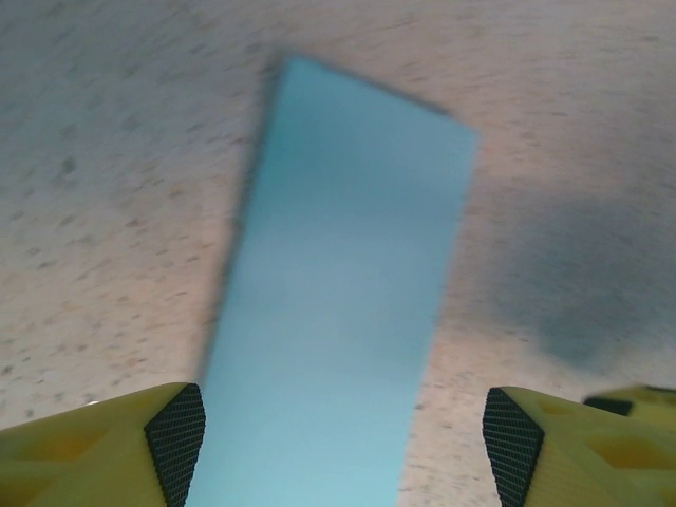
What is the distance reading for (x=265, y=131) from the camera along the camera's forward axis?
174mm

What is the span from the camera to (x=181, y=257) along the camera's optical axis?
167 mm

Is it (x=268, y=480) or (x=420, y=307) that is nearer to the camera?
(x=268, y=480)

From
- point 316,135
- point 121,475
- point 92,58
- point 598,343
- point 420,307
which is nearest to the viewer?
point 121,475

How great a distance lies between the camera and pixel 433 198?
0.688 ft

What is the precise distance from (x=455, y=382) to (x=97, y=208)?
195mm

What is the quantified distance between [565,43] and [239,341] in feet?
0.792

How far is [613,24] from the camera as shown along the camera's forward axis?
9.71 inches

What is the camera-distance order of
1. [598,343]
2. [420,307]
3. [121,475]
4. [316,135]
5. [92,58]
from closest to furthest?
[121,475]
[92,58]
[316,135]
[420,307]
[598,343]

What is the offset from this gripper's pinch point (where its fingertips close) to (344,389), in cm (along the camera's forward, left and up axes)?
(10.7, -0.2, -3.2)

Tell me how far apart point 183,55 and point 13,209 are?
0.084 meters

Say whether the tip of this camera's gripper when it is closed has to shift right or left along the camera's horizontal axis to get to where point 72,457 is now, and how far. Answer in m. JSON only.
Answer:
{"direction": "left", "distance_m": 0.048}

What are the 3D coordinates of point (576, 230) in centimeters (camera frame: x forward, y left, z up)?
(25.3, -14.7, 1.4)

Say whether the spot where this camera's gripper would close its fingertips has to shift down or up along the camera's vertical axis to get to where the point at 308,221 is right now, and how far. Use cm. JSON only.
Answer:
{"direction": "up", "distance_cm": 4.8}

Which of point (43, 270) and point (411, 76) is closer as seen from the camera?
point (43, 270)

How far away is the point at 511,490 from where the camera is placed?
0.080 metres

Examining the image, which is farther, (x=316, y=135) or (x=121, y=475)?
(x=316, y=135)

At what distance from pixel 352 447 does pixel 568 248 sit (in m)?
0.174

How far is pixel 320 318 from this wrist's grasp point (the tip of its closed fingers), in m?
0.099

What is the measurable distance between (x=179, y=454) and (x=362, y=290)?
12.7 cm

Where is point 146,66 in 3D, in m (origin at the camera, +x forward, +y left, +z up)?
(0.155, 0.073, 0.071)

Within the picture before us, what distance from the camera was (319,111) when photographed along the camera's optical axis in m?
0.182

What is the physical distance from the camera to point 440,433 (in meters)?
0.228

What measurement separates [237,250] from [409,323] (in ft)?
0.312

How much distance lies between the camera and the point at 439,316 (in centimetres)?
21.9

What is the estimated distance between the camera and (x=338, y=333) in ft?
0.643

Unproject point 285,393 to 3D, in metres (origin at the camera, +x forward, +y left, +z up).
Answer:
(0.189, 0.024, -0.065)
